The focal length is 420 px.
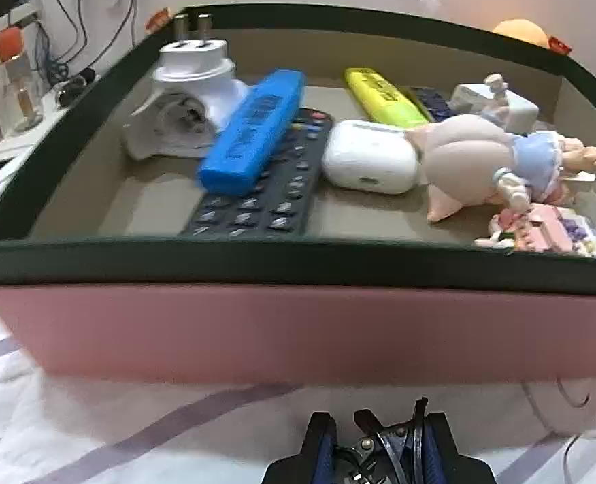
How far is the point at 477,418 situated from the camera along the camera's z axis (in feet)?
0.374

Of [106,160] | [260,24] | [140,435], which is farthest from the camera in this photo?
[260,24]

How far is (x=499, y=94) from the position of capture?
0.156 m

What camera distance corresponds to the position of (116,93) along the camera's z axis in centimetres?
17.6

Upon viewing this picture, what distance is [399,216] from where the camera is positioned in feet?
0.579

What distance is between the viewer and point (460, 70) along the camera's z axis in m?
0.268

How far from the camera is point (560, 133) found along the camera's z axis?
0.260 metres

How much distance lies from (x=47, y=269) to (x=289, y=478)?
0.253ft

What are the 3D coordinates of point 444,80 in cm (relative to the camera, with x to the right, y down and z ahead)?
(9.9, -12.0, 27.4)

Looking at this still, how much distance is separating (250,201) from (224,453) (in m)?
0.086

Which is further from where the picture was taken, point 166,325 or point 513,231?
point 513,231

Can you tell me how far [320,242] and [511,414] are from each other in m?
0.088

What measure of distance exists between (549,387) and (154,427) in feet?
0.434

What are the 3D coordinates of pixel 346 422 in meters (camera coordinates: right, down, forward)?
(0.013, 0.053, 0.115)

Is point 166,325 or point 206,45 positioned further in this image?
point 206,45

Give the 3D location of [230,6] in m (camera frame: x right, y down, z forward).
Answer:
(-0.052, -0.161, 0.252)

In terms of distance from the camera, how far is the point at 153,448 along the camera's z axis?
10.7cm

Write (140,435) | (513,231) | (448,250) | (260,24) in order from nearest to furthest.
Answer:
(448,250)
(140,435)
(513,231)
(260,24)

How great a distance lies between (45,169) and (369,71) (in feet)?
0.705

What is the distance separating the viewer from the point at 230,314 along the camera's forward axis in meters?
0.099

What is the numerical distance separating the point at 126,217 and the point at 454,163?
139 millimetres

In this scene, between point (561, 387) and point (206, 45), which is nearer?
point (561, 387)

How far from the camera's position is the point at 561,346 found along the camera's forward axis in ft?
0.350
